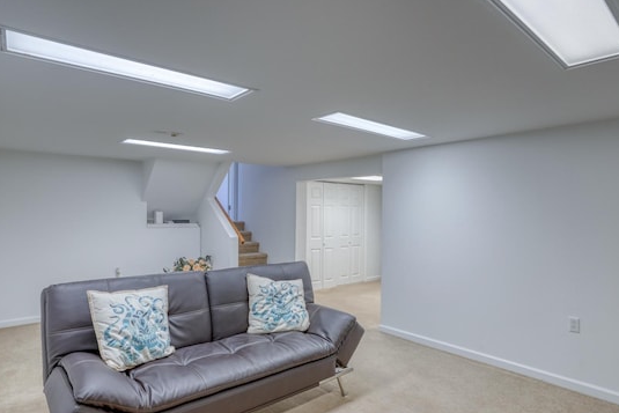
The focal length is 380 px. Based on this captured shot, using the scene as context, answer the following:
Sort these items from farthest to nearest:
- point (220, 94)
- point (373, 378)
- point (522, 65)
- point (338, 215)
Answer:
1. point (338, 215)
2. point (373, 378)
3. point (220, 94)
4. point (522, 65)

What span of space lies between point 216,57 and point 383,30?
768mm

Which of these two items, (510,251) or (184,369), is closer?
(184,369)

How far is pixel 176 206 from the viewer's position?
619cm

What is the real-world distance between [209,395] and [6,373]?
2334 millimetres

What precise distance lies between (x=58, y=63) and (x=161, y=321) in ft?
5.21

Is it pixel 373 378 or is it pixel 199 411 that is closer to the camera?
pixel 199 411

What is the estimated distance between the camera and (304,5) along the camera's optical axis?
53.0 inches

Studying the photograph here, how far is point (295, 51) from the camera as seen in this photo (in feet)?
5.65

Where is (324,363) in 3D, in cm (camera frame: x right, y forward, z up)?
(11, 269, -113)

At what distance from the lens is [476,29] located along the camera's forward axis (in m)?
1.52

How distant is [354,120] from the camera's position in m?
3.21

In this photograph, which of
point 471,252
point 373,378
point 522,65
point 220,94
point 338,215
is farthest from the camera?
point 338,215

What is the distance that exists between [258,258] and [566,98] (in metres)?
4.87

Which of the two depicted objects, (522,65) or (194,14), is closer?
(194,14)

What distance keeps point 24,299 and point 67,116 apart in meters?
3.12

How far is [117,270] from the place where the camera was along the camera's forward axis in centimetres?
536

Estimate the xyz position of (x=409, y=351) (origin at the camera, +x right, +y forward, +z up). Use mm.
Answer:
(1020, 3886, -1488)

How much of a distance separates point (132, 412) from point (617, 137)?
3714 millimetres

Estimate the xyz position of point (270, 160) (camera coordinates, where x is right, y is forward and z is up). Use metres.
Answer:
(-0.55, 5.30, 0.64)

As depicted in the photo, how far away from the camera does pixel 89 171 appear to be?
513cm

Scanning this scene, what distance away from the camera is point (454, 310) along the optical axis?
388 cm

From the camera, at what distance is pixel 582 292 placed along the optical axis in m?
3.08
